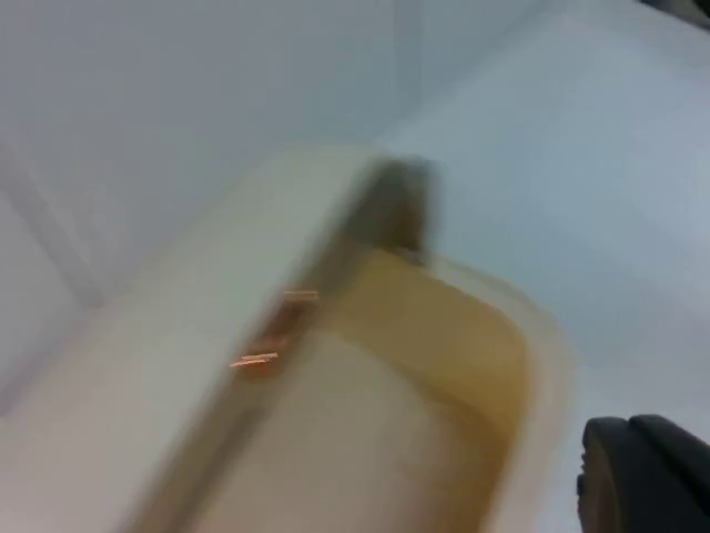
Looking at this photo, what's the depth of the surface at <409, 462> (centimeters)? 51.0 cm.
Can you tell how far the surface at <141, 58> is from the camera (centimeters)? 46.9 cm.
From the camera, how far is the surface at <203, 495> (centimeters)? 49.2 cm.
i need the depth for the surface at <310, 139>
Measure in centimeters. 65.2 cm.
